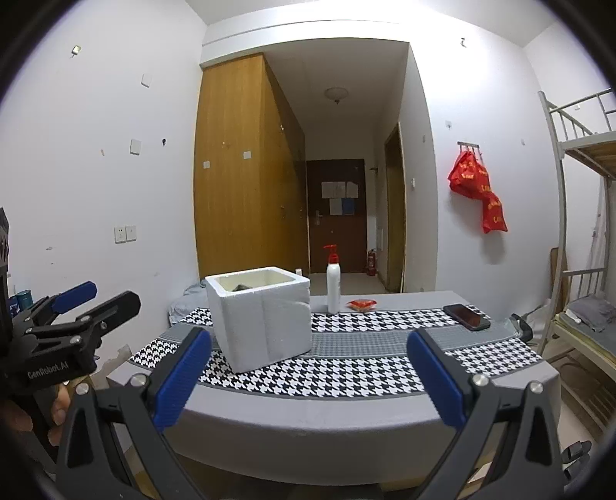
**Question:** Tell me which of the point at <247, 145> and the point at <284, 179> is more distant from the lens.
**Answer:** point at <284, 179>

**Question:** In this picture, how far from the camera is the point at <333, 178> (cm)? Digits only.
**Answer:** 398

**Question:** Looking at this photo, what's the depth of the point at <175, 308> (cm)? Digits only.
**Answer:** 137

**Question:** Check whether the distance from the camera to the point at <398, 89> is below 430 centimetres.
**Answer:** Yes

